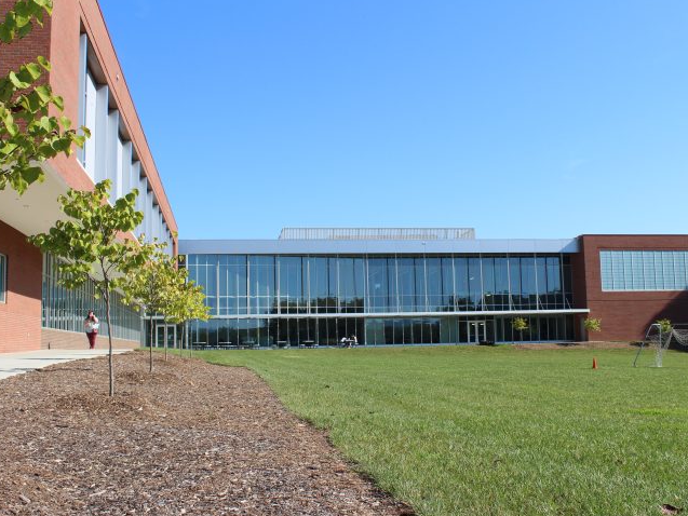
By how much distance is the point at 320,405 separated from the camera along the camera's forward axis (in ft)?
38.2

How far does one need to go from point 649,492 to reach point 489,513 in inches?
58.8

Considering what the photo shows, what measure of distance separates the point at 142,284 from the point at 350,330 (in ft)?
140

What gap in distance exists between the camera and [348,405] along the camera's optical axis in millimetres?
11778

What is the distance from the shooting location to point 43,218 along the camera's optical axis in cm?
2281

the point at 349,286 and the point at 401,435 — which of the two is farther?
the point at 349,286

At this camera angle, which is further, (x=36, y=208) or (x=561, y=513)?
(x=36, y=208)

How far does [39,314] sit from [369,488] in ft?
82.8

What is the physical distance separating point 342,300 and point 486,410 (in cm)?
4900

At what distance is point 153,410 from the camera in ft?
32.9

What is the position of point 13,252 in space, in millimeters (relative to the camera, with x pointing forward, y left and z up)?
(24509, 11445, 204)

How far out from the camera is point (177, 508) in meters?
5.07

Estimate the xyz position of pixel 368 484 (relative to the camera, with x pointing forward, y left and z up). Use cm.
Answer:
(584, -21, -188)

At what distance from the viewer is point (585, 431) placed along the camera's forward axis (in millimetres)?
8789

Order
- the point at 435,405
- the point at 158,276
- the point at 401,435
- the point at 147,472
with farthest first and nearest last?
the point at 158,276 > the point at 435,405 > the point at 401,435 > the point at 147,472

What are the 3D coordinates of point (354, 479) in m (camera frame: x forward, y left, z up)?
(5.99, -0.09, -1.89)

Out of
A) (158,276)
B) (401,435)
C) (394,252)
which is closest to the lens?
(401,435)

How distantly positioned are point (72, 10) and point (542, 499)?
19889mm

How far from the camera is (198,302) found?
2460 cm

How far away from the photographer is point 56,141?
16.6 ft

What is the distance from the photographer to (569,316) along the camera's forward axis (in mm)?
62637

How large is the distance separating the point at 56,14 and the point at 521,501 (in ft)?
56.9

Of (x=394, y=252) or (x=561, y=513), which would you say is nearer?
(x=561, y=513)
